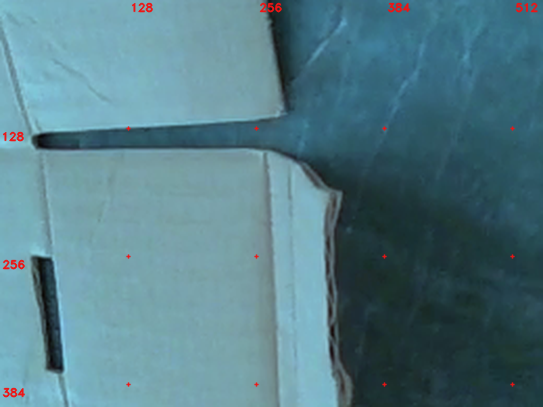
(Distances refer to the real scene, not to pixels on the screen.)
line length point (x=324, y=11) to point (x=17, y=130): 55 mm.
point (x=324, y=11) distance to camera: 109 mm.
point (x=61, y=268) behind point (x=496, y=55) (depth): 36 mm.
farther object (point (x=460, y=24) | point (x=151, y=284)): Point (x=151, y=284).
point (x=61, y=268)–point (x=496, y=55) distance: 77 mm.
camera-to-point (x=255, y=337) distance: 120 mm.
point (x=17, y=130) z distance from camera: 134 mm.
